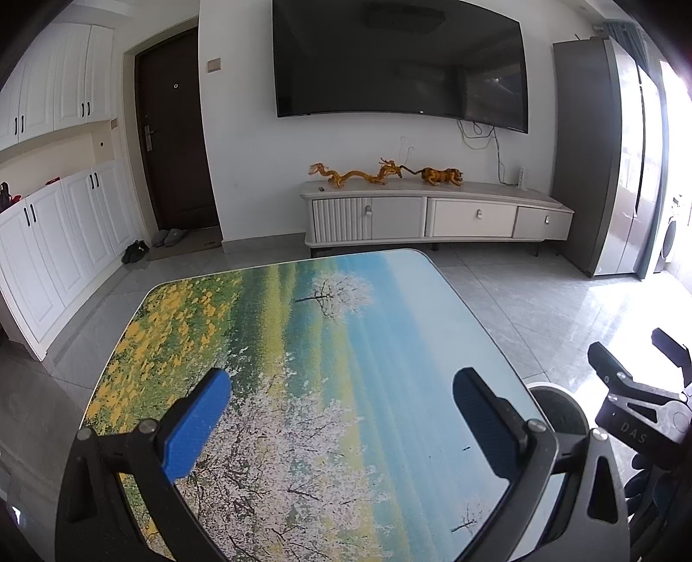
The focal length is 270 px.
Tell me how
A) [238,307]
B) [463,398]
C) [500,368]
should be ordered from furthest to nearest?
[238,307] → [500,368] → [463,398]

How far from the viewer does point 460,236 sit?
4.551ft

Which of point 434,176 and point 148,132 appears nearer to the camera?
point 434,176

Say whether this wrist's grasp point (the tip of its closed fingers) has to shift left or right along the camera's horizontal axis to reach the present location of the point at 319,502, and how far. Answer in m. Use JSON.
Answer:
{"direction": "left", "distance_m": 0.019}

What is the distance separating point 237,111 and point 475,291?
5.294 ft

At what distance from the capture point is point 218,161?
52.55 inches

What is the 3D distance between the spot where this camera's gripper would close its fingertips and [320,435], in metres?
0.14

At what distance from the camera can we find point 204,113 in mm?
1156

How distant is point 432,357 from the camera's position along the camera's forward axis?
0.30m

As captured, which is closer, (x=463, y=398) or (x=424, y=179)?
(x=463, y=398)

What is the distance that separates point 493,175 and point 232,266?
179.9 centimetres

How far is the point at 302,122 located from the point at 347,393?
1.44m

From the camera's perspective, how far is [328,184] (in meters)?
1.33

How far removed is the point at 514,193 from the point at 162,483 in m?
1.82

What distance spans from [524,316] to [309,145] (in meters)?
1.41

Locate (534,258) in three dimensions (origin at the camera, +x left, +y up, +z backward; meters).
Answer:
(-1.309, 0.227, -1.454)

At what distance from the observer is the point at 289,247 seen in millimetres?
1654

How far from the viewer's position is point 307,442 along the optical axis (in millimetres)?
221

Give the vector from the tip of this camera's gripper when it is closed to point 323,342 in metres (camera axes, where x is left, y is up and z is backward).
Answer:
(0.024, -0.030, -0.203)

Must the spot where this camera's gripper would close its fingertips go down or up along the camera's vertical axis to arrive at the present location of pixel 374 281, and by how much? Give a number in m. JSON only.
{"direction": "up", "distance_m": 0.051}

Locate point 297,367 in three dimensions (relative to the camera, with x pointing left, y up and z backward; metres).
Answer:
(0.053, -0.090, -0.301)

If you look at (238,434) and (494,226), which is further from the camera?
(494,226)

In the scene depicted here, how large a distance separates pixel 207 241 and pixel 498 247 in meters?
2.16

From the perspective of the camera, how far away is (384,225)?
1.32 metres

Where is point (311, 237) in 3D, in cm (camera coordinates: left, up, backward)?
(16.1, 28.0, -134.0)

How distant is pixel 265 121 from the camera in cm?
121.6

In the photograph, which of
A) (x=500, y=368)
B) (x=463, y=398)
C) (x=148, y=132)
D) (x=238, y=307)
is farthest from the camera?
(x=148, y=132)
